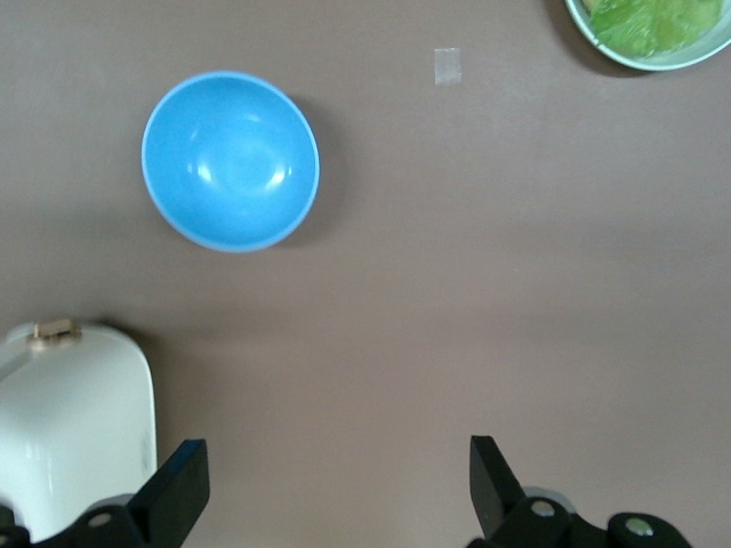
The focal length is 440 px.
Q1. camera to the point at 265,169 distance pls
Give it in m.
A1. 0.388 m

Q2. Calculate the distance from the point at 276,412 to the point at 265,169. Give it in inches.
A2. 9.7 in

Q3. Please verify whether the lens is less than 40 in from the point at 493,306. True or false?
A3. True

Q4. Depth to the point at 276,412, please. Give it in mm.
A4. 460 mm

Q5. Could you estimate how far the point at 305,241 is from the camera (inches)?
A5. 16.4 in

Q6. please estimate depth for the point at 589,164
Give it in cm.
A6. 42.0 cm

